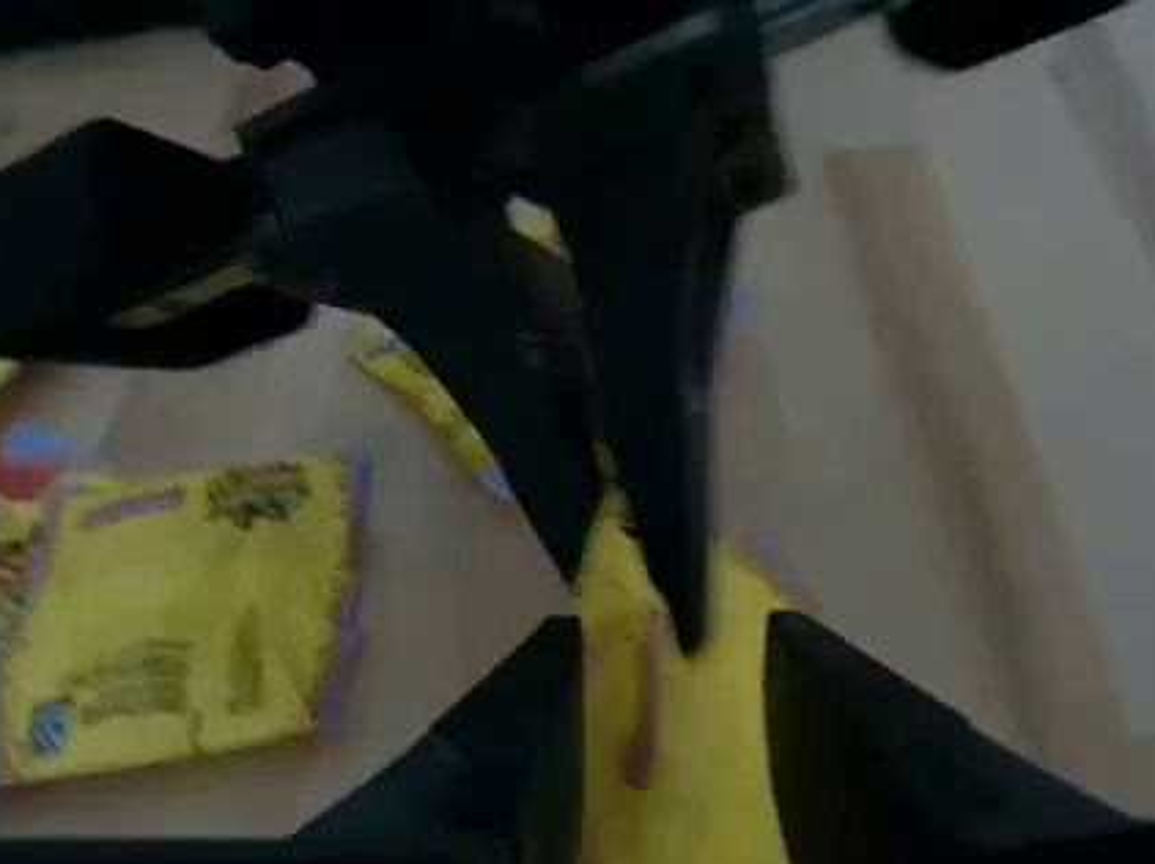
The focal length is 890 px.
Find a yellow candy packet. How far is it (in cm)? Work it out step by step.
Pixel: (185, 643)
Endpoints: (23, 638), (355, 596)
Span in the image = √((355 - 23)² + (638 - 596)²) = 335 px
True span ≈ 7.0 cm
Depth = focal length · true span / span in the image = 890 · 7.0 / 335 = 18.6 cm
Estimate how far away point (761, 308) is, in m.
0.233
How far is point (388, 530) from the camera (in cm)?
21.2
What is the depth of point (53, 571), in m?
0.199
